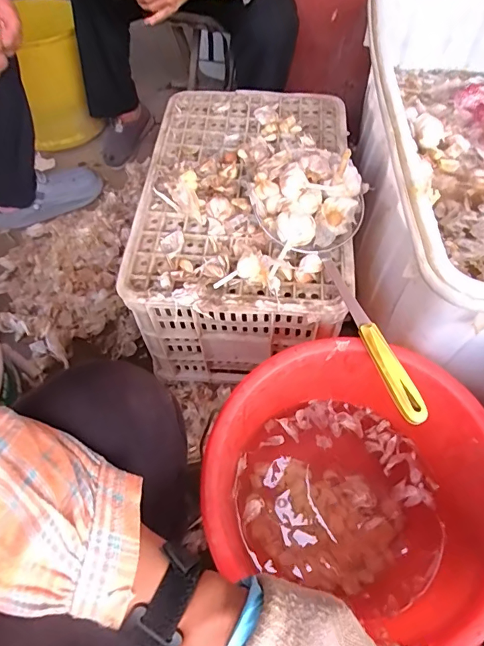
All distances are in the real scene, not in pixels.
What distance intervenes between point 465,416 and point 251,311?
0.308 metres

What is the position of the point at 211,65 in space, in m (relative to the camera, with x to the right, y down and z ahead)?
(-0.088, -0.739, 1.236)

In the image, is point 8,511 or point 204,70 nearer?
point 8,511

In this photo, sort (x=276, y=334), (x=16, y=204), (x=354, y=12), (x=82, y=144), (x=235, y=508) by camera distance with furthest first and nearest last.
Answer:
(x=82, y=144) > (x=16, y=204) > (x=354, y=12) > (x=276, y=334) > (x=235, y=508)

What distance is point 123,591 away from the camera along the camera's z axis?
0.866 ft

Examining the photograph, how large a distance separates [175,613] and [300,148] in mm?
606

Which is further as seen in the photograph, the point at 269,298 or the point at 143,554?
the point at 269,298

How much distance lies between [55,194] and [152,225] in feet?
1.713

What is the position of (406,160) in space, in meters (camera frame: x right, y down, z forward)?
(0.208, -0.205, 0.545)

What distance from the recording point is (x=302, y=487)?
2.311ft

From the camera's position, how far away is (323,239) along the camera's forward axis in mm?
629

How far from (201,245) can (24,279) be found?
524mm

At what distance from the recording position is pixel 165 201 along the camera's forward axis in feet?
2.365

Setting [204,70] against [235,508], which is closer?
[235,508]

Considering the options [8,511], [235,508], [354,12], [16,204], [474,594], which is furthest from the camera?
[16,204]

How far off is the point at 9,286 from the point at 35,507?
0.847 metres

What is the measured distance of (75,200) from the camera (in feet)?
3.604

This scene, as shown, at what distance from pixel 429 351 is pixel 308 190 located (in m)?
0.283

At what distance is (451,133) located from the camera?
28.74 inches

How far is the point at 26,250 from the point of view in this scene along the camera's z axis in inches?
39.76

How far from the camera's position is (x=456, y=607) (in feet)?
1.516

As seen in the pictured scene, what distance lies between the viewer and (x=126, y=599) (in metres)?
0.263

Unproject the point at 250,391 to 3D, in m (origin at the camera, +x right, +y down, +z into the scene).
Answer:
(0.011, 0.086, 0.538)
